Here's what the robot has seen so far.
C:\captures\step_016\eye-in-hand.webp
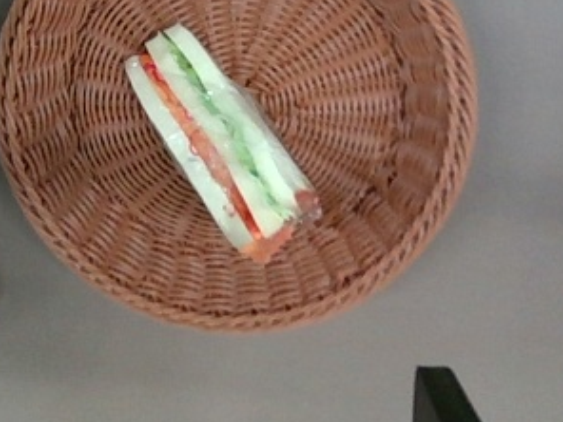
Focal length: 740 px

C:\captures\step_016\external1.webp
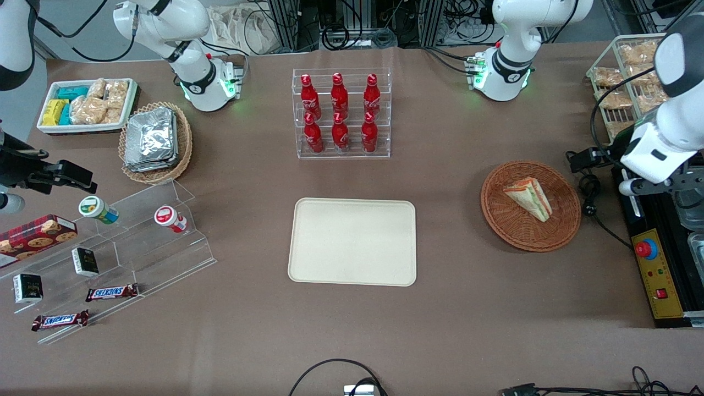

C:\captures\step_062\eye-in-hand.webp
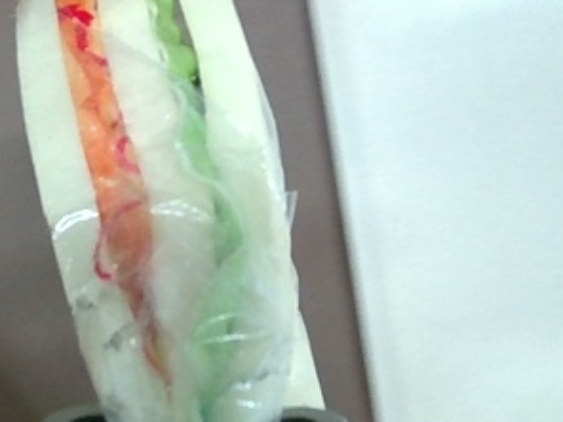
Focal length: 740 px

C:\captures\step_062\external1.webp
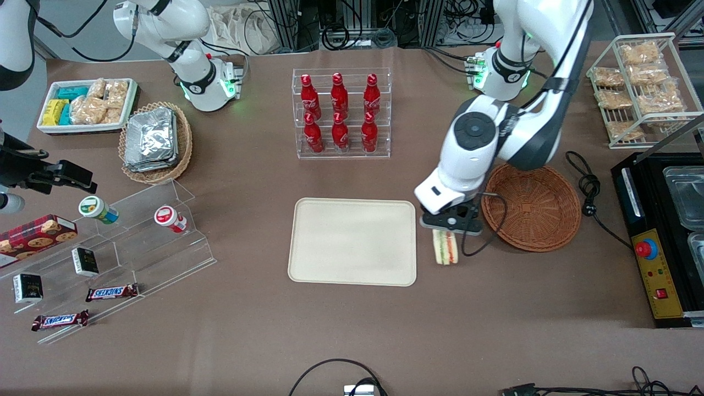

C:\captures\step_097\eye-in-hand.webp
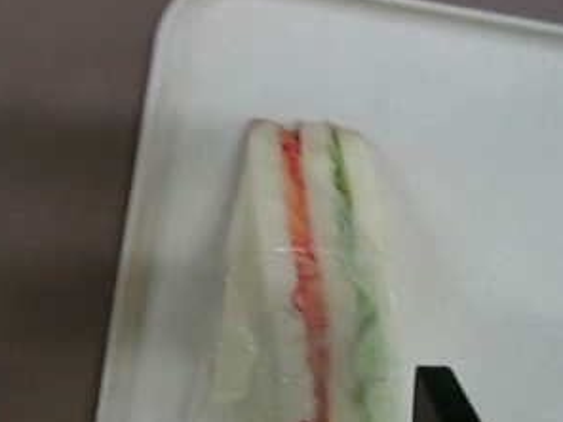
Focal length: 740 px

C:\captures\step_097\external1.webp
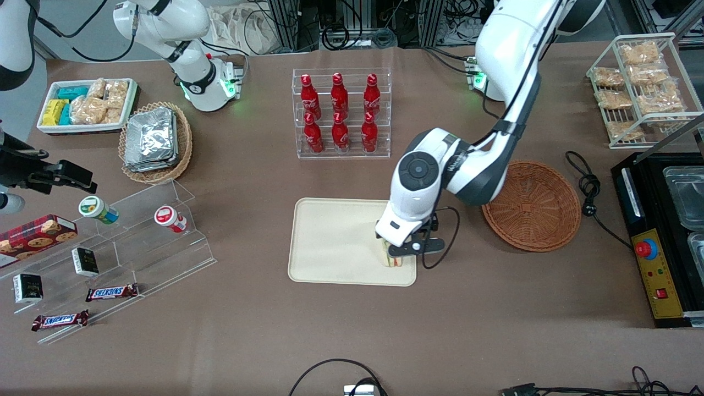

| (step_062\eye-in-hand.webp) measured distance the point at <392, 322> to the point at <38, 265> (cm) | 17.3 |
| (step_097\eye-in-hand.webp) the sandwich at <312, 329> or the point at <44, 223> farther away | point at <44, 223> |
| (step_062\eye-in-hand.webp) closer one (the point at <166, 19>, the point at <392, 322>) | point at <166, 19> |
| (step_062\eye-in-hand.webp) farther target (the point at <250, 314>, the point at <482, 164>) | point at <482, 164> |
